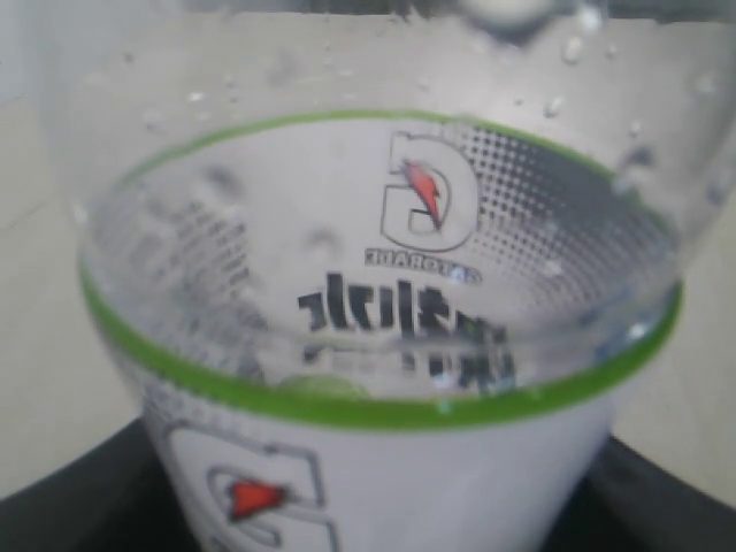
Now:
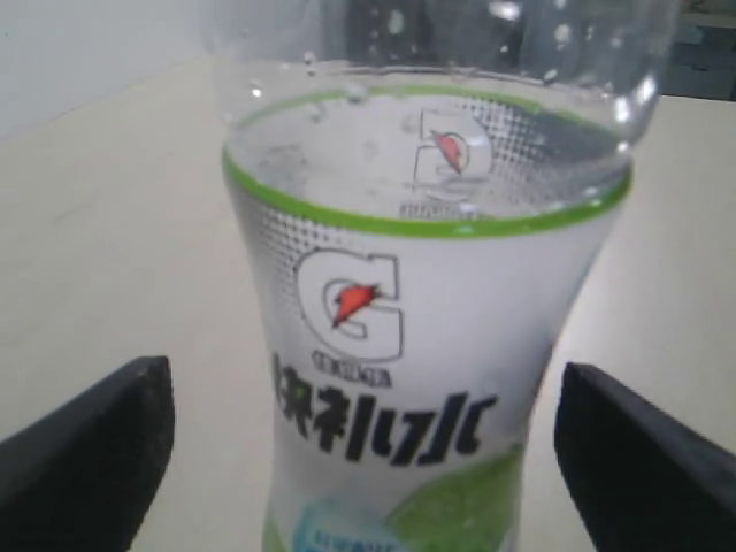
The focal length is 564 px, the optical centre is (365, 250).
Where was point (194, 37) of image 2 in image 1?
out of view
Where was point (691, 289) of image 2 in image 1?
[726, 244]
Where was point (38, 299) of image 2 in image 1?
out of view
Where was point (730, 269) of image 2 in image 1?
out of view
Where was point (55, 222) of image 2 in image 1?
[15, 214]
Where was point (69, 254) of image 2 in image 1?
[29, 253]
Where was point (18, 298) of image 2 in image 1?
out of view
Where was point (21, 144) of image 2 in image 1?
out of view
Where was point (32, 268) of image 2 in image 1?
out of view
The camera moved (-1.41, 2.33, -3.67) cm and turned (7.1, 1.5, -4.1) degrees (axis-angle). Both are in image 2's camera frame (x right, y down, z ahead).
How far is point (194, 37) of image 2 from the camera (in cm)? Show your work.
Same point in image 1: out of view, so can't triangulate
Estimated depth ≈ 72.0 cm
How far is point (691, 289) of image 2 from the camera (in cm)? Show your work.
Same point in image 1: (726, 244)
Lens distortion: small
Without the rotation = (726, 244) rotated by (-7.1, -1.5, 4.1) degrees = (706, 339)
Disparity in y = 339 - 289 = 50 px
Pixels from centre = 339 - 250 = 89 px
Depth = (focal length · move down - pixels from centre · move ahead) / disparity = (564 · 2.33 - 89 · (-3.67)) / 50 = (1314.12 - (-326.63)) / 50 = 1640.75 / 50 = 32.8 cm
